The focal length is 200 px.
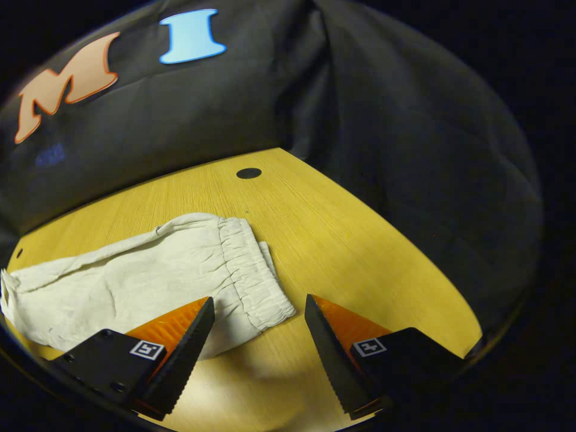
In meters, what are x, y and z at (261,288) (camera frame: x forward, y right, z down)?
(0.155, -0.022, 0.072)

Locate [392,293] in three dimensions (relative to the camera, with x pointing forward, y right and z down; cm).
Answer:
(16.4, 11.2, 8.9)

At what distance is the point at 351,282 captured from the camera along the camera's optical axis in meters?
0.180

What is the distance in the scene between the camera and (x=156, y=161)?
400mm

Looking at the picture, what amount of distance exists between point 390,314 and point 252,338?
13.1cm

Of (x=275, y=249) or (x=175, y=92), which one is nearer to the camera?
(x=275, y=249)

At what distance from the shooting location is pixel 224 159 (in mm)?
490

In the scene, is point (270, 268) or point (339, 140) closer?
point (270, 268)

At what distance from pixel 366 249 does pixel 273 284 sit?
126 millimetres

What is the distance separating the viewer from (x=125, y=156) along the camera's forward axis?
336 millimetres

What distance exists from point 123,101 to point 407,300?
644mm

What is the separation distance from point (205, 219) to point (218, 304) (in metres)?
0.120

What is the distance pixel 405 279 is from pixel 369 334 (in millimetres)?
131

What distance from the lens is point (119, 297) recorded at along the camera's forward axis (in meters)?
0.127

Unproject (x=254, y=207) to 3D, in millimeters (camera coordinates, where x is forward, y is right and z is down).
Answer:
(298, -53, -15)

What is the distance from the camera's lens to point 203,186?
37.3 cm

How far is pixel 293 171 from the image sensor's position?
0.412 m

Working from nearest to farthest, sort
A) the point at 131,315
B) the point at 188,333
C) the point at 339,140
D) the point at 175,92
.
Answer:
1. the point at 188,333
2. the point at 131,315
3. the point at 175,92
4. the point at 339,140

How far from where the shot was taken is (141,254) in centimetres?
18.2

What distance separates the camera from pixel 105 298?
117mm

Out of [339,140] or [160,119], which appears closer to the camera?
[160,119]

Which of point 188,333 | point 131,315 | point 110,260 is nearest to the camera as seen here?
point 188,333

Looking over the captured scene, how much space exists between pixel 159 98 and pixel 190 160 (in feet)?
0.714
